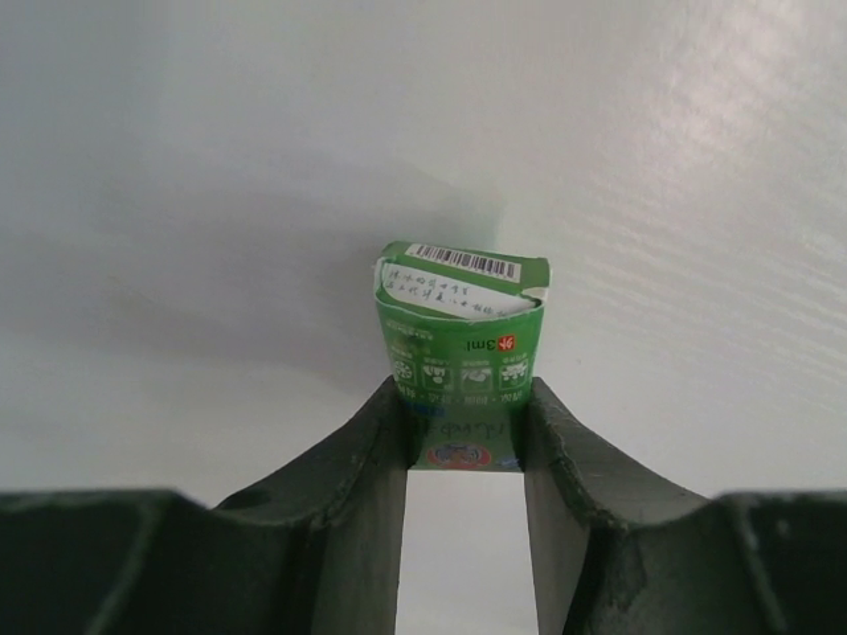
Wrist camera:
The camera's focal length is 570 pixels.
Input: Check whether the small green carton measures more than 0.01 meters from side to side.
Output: yep
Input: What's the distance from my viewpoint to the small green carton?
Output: 0.106 meters
